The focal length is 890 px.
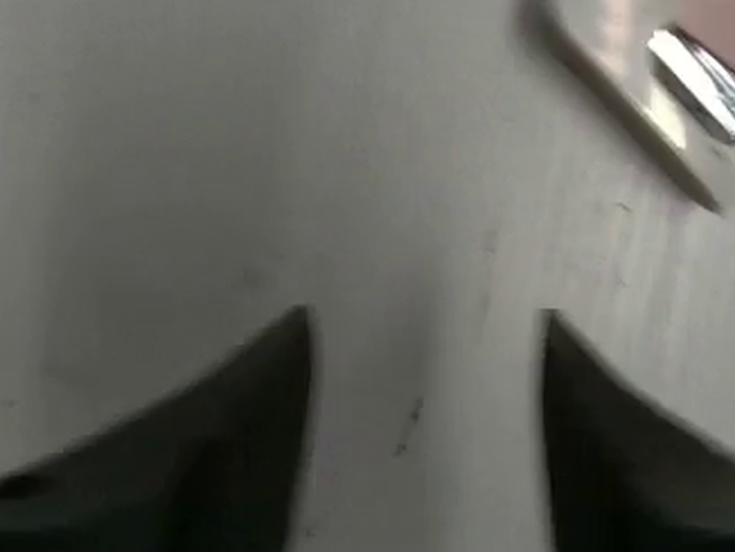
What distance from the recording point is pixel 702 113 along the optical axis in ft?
0.601

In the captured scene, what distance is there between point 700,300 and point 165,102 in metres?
0.137

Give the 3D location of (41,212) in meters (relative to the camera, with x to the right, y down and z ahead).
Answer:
(-0.078, -0.016, 0.221)

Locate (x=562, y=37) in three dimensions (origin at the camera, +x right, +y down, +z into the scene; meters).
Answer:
(0.046, -0.056, 0.202)

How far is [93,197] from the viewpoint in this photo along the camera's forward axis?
8.62 inches

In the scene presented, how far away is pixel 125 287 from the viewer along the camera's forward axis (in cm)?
22.2

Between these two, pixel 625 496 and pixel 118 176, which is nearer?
pixel 625 496

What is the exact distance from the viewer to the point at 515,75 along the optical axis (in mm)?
205

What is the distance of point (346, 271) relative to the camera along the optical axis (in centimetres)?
21.6

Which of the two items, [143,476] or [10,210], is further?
[10,210]

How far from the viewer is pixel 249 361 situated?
12.4cm

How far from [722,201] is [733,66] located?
30 mm

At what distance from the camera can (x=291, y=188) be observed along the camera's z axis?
0.214m

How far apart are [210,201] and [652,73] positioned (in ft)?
0.351

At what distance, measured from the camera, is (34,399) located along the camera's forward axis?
9.02 inches

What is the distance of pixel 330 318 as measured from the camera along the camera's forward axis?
8.61 inches

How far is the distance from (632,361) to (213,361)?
4.06 inches

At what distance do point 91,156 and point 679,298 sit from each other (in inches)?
5.75

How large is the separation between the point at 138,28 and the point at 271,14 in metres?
0.032

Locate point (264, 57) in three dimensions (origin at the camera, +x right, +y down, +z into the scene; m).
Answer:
(-0.024, -0.052, 0.209)
